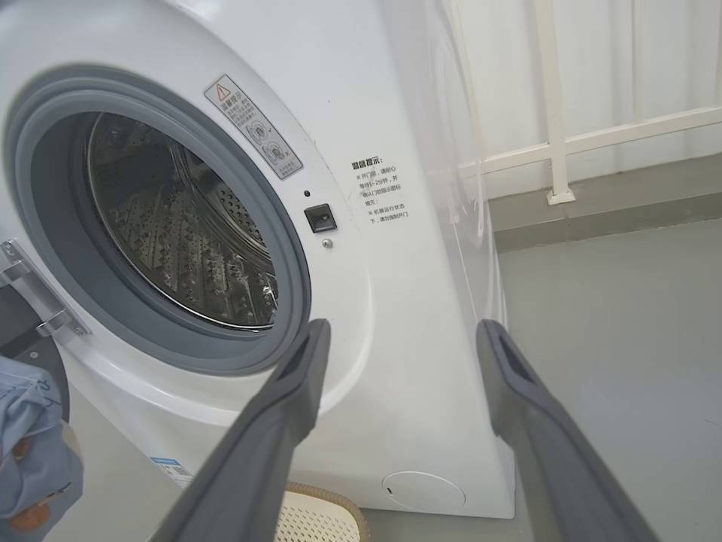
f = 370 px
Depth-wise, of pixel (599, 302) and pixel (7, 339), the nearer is pixel (7, 339).
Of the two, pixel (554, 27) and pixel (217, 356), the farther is pixel (554, 27).
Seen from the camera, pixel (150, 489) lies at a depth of 72.3 cm.
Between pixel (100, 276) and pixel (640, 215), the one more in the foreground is pixel (100, 276).
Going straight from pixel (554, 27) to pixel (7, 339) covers 108.1 cm.
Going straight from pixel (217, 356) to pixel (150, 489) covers 47.9 cm.
